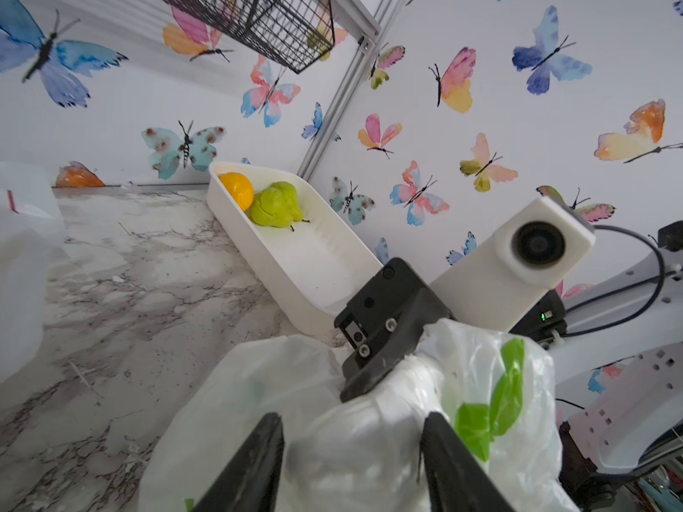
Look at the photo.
Input: What's the planar correction from the current tool axis to the bag at column 13, row 208?
A. right: 34cm, up: 0cm
B. left: 34cm, up: 0cm
Output: B. left: 34cm, up: 0cm
Input: Does the TCP fall short of the bag at column 13, row 208 after 30cm along its heading?
A. No
B. Yes
Output: A. No
